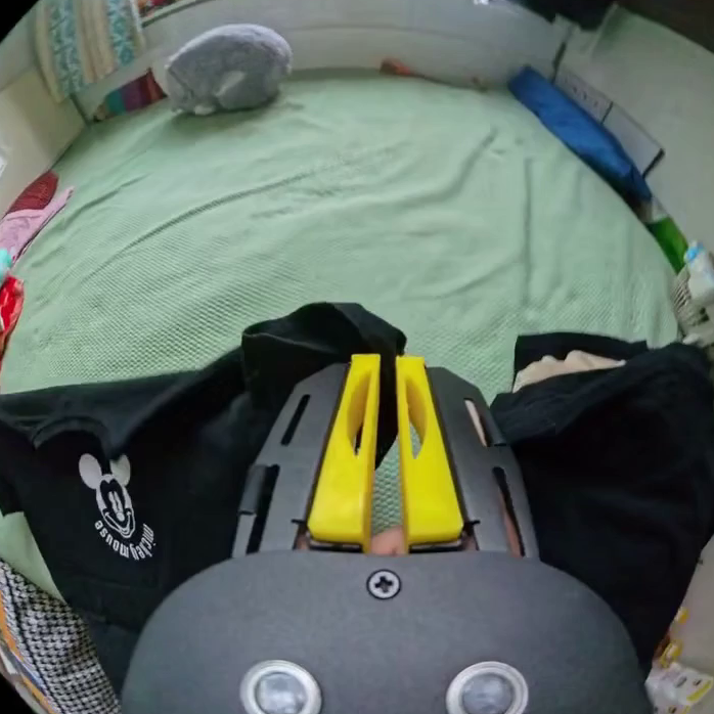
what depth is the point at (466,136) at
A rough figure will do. roughly 60 cm
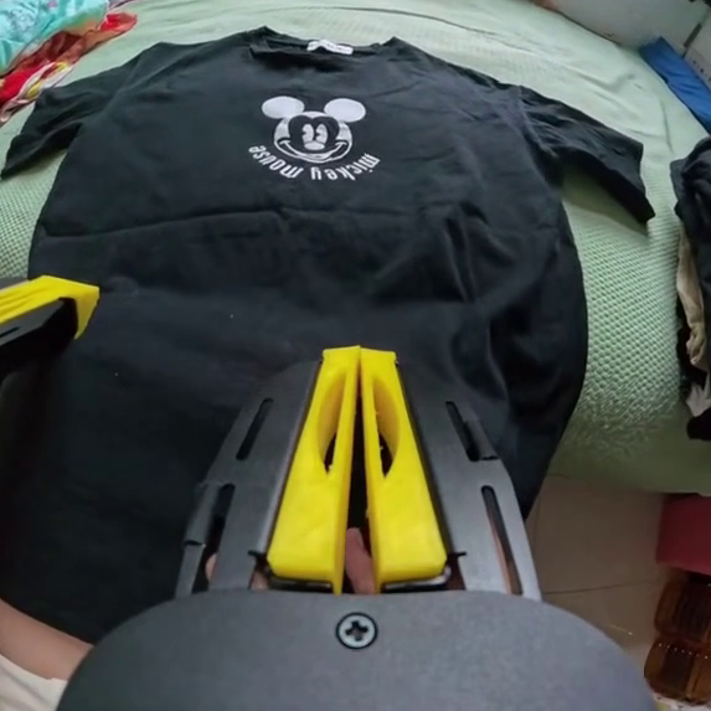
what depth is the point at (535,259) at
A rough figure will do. roughly 30 cm
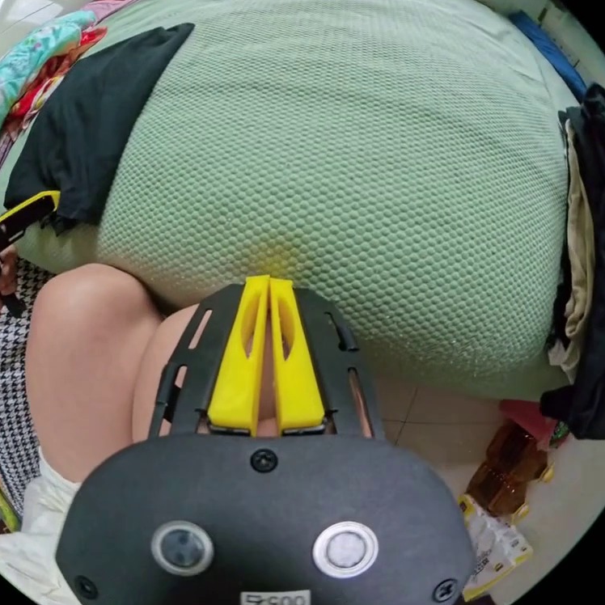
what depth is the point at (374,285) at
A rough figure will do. roughly 18 cm
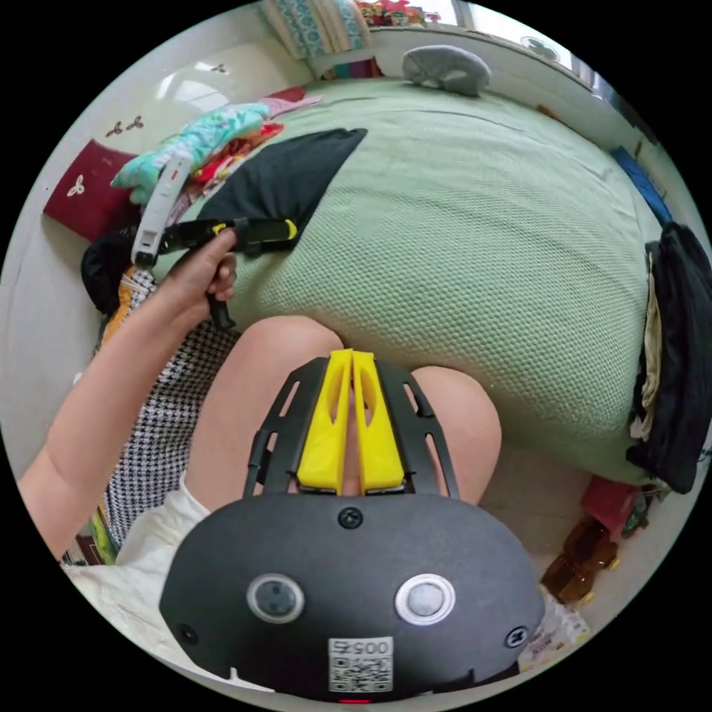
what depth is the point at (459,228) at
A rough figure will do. roughly 24 cm
